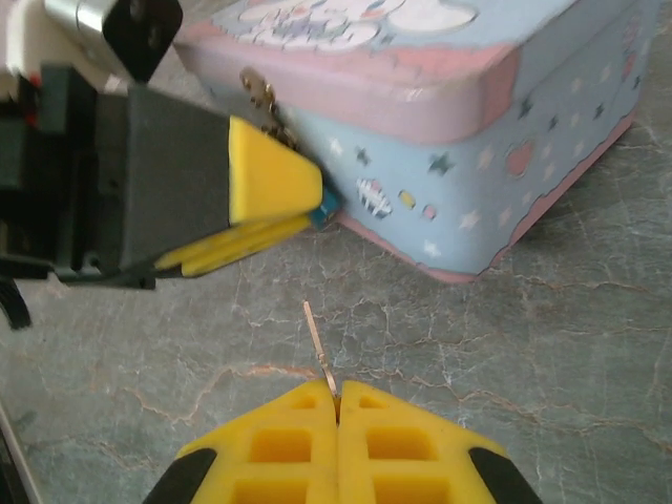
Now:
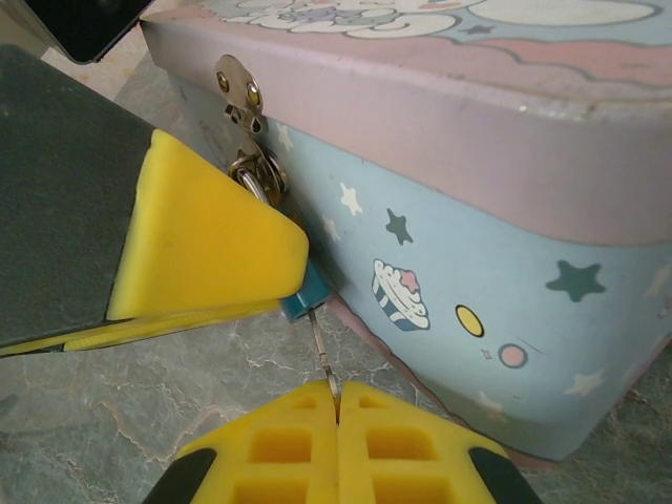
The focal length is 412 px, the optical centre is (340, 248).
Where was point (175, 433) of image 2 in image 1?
[195, 394]
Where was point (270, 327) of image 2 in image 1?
[265, 292]
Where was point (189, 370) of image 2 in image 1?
[200, 342]
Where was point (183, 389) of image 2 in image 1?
[196, 358]
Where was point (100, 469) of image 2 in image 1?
[131, 441]
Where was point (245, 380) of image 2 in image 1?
[249, 339]
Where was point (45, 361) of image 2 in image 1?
[63, 368]
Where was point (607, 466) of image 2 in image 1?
[523, 331]
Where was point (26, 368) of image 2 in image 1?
[45, 378]
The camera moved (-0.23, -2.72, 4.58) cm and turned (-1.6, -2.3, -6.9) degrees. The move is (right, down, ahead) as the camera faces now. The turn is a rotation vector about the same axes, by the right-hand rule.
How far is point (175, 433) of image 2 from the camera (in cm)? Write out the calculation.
Match in image 1: (195, 394)
Lens distortion: small
Without the rotation = (195, 394) rotated by (1.6, 2.3, 6.9) degrees = (199, 362)
Parallax in y = 362 - 433 = -71 px
Pixels from centre = 362 - 248 = 114 px
Depth = (focal length * move down - pixels from centre * move ahead) / parallax = (412 * (-2.72) - 114 * 4.58) / (-71) = (-1120.64 - 522.12) / (-71) = -1642.76 / (-71) = 23.1 cm
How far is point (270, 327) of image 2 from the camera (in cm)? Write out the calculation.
Match in image 1: (265, 292)
Lens distortion: small
Without the rotation = (265, 292) rotated by (1.6, 2.3, 6.9) degrees = (278, 272)
Parallax in y = 272 - 327 = -55 px
Pixels from centre = 272 - 248 = 24 px
Depth = (focal length * move down - pixels from centre * move ahead) / parallax = (412 * (-2.72) - 24 * 4.58) / (-55) = (-1120.64 - 109.92) / (-55) = -1230.56 / (-55) = 22.4 cm
